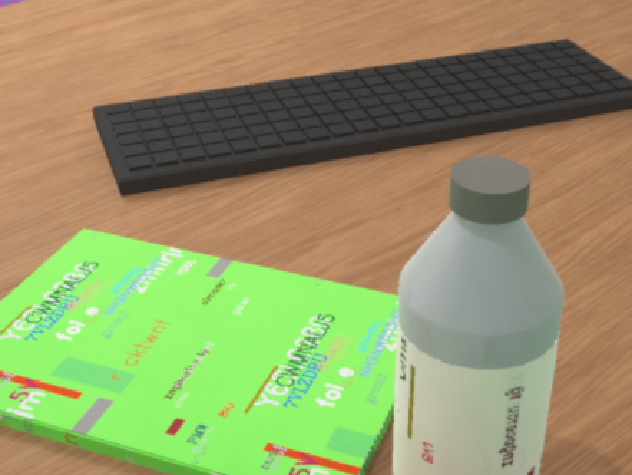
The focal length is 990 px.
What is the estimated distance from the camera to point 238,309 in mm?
568

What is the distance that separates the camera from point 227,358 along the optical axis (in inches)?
20.91

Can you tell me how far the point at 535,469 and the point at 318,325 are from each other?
16.6cm

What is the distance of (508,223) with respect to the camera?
37.0 centimetres

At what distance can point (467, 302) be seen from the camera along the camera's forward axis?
0.373 m

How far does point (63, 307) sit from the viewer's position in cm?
57.2

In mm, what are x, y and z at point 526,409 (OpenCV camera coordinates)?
(85, 69, 397)

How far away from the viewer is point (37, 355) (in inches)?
21.10

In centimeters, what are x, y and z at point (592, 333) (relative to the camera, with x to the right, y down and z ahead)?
(15.6, 5.4, 55.8)

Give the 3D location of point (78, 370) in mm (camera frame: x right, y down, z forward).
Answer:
(-124, 70, 524)

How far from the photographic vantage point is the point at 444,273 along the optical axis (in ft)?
1.239

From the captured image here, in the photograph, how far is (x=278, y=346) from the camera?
0.538 meters

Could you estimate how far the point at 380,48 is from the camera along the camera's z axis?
93.0 cm

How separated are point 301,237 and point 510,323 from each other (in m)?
0.291
